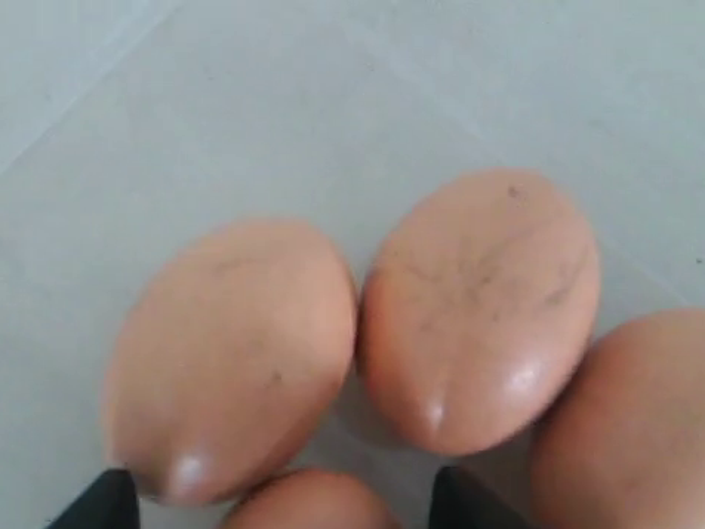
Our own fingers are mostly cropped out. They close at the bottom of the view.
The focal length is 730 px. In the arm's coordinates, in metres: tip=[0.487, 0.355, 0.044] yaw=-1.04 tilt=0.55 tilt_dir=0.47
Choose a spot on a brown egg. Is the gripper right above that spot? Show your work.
Brown egg: pixel (482, 292)
Going straight down, the gripper lands at: (287, 520)
Error right in the image ≈ 0.032 m
Error up in the image ≈ 0.039 m
Image right, in the arm's axes = (cos(yaw), sin(yaw)) = (cos(-1.04), sin(-1.04)) = (0.506, -0.862)
Image up, in the arm's axes = (-sin(yaw), cos(yaw)) = (0.862, 0.506)
Move = error right · image right + error up · image up = 0.032 · (0.506, -0.862) + 0.039 · (0.862, 0.506) = (0.050, -0.008) m
Goal = tip + move = (0.487, 0.355) + (0.050, -0.008) = (0.537, 0.347) m
Length of the move = √(0.050² + (-0.008)²) = 0.051 m
Lined up (within 0.02 m)? 0.051 ≥ 0.02, so no
